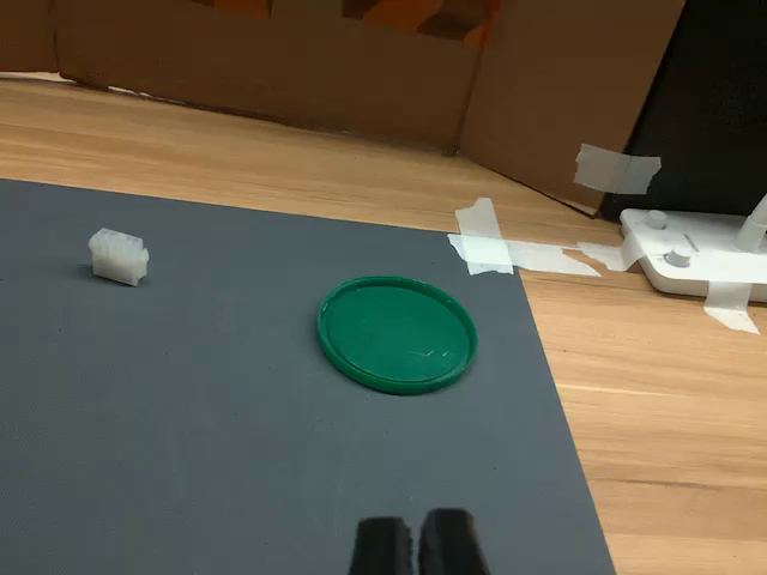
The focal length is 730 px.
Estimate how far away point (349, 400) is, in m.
0.355
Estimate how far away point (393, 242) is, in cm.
47.1
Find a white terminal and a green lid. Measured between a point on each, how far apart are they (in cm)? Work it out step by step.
White terminal: pixel (120, 256), depth ≈ 38.4 cm
Green lid: pixel (398, 333), depth ≈ 39.6 cm
Offset across the image ≈ 15.2 cm
Depth offset = 39.6 − 38.4 = 1.2 cm
Distance = √(offset across the image² + depth offset²) = √(15.2² + 1.2²) = 15.2 cm
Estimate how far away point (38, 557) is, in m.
0.266
